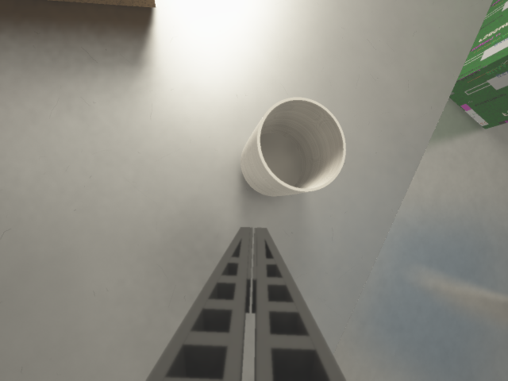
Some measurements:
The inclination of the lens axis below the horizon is 75°.
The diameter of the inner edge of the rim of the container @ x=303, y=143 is 6.5 cm.
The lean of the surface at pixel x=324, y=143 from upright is 1°.
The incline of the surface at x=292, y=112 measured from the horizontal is 90°.
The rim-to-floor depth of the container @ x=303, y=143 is 6.6 cm.
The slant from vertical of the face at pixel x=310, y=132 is 1°.
